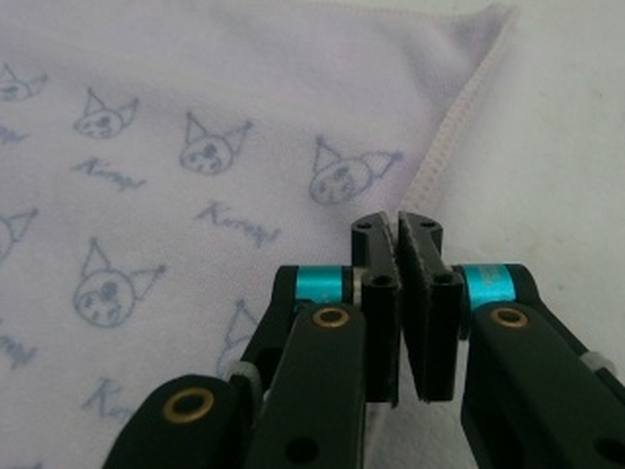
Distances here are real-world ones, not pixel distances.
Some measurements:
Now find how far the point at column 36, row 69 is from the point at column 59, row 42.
Roughly 0.7 inches in a straight line.
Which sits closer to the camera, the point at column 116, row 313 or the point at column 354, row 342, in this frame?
Pretty sure it's the point at column 354, row 342.
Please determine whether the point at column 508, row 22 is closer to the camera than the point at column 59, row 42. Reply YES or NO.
YES
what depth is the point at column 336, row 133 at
I'd estimate 6.0 inches.
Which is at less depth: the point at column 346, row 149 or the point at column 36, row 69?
Looks like the point at column 346, row 149.
